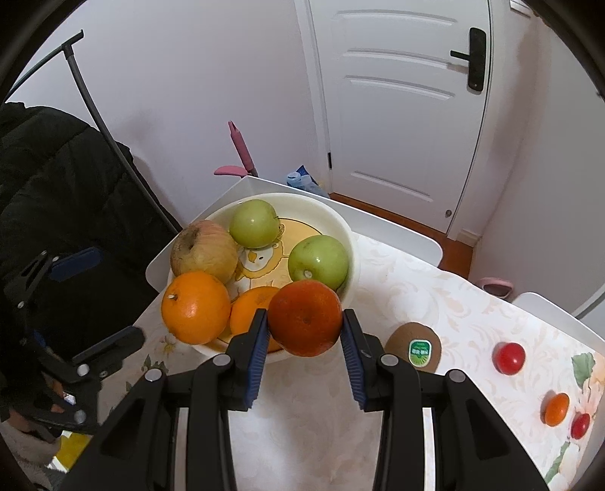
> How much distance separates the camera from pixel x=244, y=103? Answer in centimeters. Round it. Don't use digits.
Seventy centimetres
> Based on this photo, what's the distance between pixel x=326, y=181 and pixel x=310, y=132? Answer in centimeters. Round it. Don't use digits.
Thirty-five centimetres
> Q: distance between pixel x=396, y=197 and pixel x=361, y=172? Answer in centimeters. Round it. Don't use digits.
Twenty-four centimetres
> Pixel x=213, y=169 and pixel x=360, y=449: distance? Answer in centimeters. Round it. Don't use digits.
Eighty-five centimetres
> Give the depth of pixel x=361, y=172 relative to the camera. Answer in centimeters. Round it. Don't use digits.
One hundred nineteen centimetres
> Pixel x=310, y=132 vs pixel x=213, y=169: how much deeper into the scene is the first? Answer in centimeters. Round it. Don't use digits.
Thirty-five centimetres
